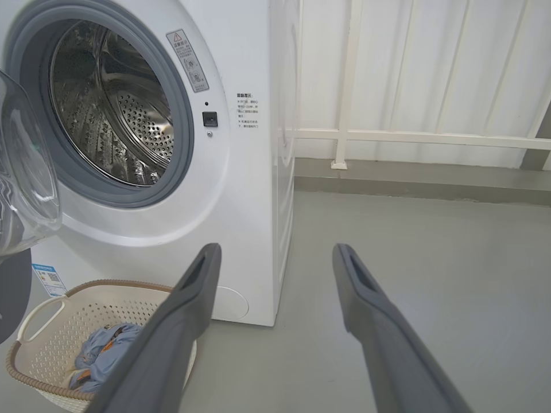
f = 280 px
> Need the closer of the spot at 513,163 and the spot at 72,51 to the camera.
the spot at 72,51
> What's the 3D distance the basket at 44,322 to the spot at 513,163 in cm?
161.0cm
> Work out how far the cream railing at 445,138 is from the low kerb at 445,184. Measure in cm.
17.4cm
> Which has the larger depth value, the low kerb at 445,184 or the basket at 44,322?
the low kerb
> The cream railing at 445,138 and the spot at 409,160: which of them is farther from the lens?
the spot at 409,160
